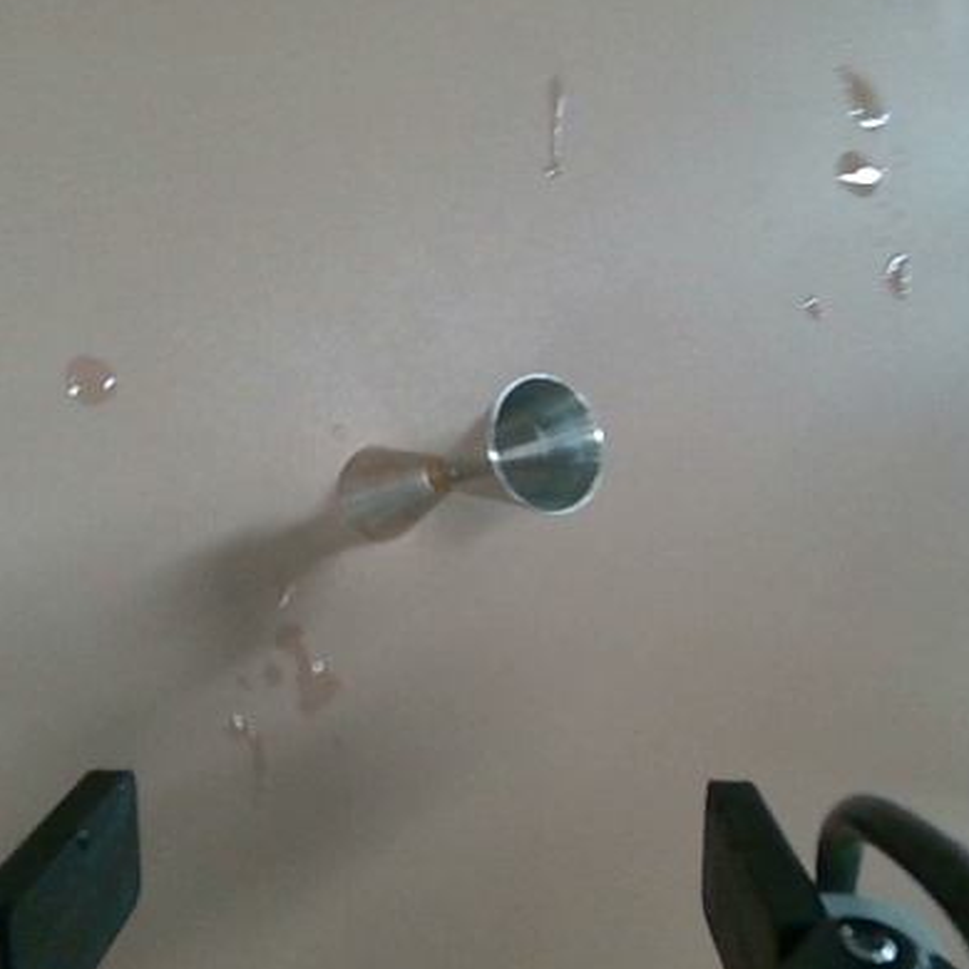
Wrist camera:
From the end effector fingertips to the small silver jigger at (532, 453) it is eight inches.
